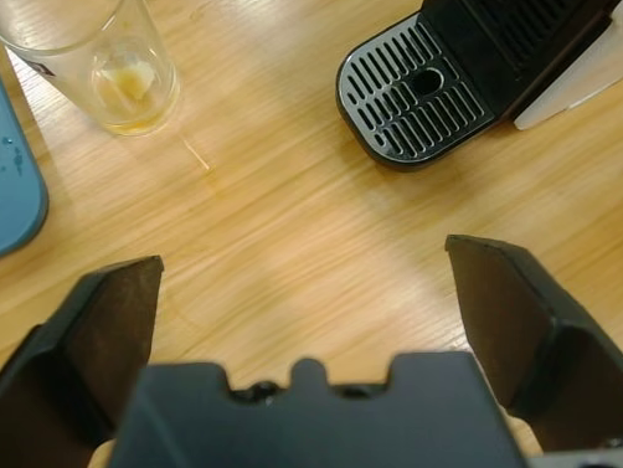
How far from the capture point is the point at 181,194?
0.802 ft

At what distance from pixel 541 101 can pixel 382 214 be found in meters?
0.11

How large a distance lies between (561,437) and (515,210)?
19.9 centimetres

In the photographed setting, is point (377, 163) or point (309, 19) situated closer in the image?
point (377, 163)

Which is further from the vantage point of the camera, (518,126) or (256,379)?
(518,126)

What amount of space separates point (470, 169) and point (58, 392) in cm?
25.1

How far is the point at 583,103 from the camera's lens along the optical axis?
0.865 feet

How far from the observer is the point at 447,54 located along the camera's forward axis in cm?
23.9

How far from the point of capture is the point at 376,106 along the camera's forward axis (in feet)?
0.77

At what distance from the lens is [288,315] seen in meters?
0.23

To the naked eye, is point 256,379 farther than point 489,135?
No

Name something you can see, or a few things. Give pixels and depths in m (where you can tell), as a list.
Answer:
- desk (308,222): 0.242 m
- coffee (132,86): 0.212 m
- glass (86,42)

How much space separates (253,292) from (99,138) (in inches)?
5.72

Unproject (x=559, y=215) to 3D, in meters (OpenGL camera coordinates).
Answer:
(0.161, 0.012, -0.246)

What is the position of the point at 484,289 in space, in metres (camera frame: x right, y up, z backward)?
(0.046, -0.015, -0.099)

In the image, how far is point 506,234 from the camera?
24.3cm

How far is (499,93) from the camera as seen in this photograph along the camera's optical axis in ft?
0.73

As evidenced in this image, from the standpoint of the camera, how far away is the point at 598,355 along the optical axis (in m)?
0.07
